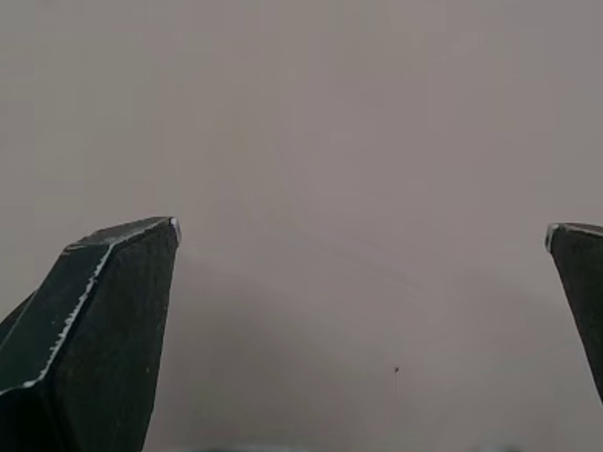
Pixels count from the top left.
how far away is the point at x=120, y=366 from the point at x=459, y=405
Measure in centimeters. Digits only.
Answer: 6
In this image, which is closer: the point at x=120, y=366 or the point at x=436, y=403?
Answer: point at x=120, y=366
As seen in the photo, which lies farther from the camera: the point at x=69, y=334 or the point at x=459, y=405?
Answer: point at x=459, y=405
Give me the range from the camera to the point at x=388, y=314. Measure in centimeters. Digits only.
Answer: 12
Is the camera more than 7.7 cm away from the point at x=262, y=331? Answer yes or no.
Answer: Yes
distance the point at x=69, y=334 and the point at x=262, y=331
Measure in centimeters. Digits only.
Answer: 5
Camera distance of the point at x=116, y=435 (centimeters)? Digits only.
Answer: 7
